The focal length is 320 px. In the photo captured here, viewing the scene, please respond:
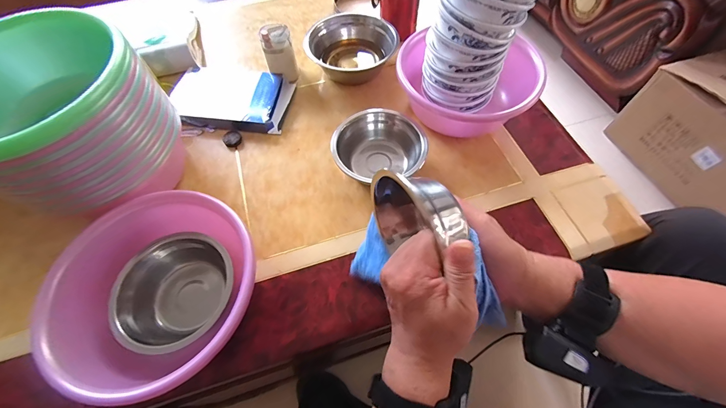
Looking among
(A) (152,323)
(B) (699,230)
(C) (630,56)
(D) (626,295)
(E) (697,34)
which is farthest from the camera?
(C) (630,56)

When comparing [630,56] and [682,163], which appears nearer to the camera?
[682,163]

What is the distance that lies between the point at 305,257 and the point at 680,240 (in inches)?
20.17

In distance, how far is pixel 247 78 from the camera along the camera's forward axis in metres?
0.644

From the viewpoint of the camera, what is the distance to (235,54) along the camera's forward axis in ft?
2.215

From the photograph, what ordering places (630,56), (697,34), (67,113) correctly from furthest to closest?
(630,56), (697,34), (67,113)

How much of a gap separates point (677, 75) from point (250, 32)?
1170mm

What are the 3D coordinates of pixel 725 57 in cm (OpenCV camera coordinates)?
(108.1, -43.7, 94.9)

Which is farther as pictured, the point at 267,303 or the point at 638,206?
the point at 638,206

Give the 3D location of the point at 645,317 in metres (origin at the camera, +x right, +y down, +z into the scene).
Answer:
(0.238, 0.095, 0.267)

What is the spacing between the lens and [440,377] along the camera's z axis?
255 millimetres

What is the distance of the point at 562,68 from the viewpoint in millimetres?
1372

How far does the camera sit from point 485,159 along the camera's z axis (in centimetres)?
50.4

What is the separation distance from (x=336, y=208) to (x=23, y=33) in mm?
407

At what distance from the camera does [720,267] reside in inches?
16.25

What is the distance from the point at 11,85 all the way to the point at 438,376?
542 millimetres

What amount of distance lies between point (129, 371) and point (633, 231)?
0.654m

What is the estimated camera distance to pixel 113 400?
10.98 inches

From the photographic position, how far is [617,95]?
3.894 ft

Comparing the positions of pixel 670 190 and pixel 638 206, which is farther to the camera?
pixel 638 206

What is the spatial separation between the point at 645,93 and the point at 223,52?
4.024 ft

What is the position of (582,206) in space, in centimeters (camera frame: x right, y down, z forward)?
(32.0, 0.4, 46.3)

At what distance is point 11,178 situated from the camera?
319mm
